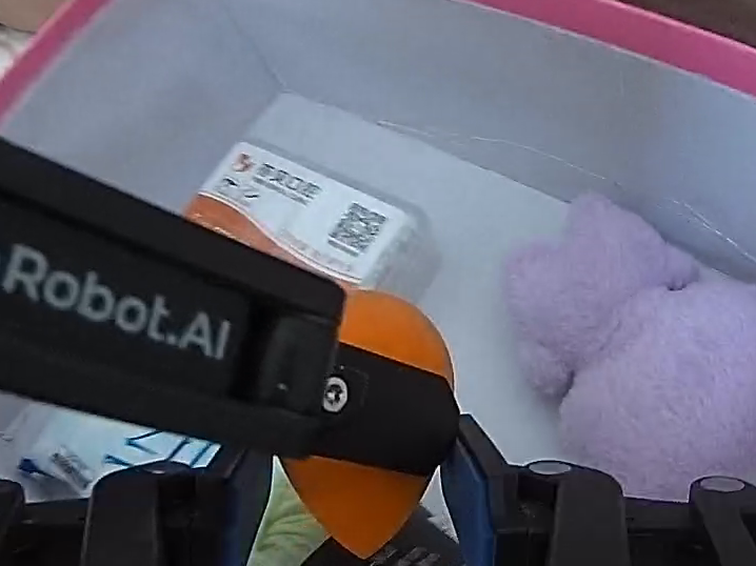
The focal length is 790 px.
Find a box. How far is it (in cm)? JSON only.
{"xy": [472, 93], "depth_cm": 25.5}
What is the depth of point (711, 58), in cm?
17.1
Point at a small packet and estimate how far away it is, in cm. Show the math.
Pixel: (273, 202)
Endpoints: (211, 177), (434, 267)
Size in the image = √((434 - 211)² + (267 - 177)²) = 240 px
Real size ≈ 9.0 cm
Distance = focal length · real size / size in the image = 790 · 9.0 / 240 = 29.6 cm
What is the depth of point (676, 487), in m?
0.193
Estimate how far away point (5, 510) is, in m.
0.083
